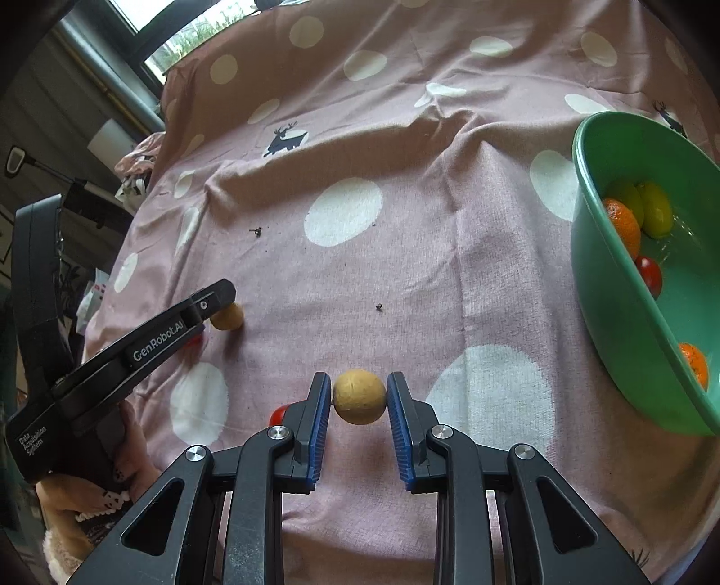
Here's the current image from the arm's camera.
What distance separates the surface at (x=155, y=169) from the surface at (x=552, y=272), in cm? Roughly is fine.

74 cm

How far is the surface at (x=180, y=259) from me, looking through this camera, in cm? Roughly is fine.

22 cm

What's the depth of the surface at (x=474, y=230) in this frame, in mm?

142 mm

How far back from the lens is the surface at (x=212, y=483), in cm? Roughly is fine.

6 cm

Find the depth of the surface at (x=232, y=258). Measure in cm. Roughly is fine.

24 cm

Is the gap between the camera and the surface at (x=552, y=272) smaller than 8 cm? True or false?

false

